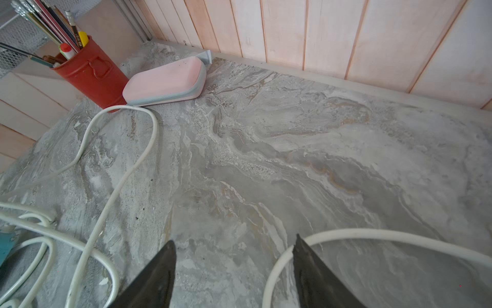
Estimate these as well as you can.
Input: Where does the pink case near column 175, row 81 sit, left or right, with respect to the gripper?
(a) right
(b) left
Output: b
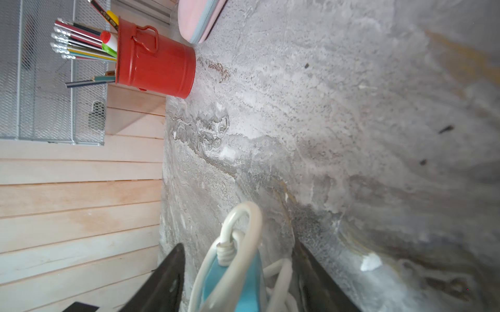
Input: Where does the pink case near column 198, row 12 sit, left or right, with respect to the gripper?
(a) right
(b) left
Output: b
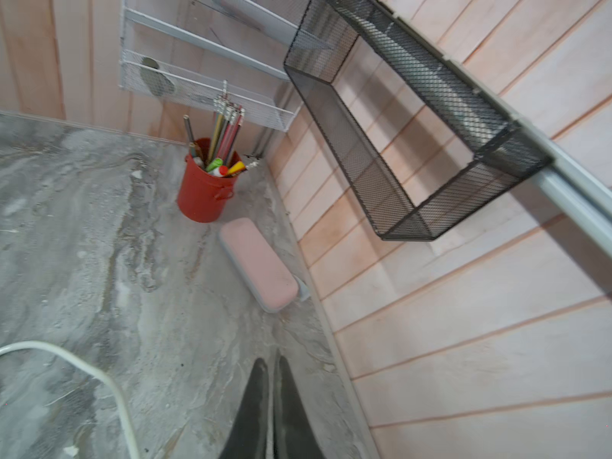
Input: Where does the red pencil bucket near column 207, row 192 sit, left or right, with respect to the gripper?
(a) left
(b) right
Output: a
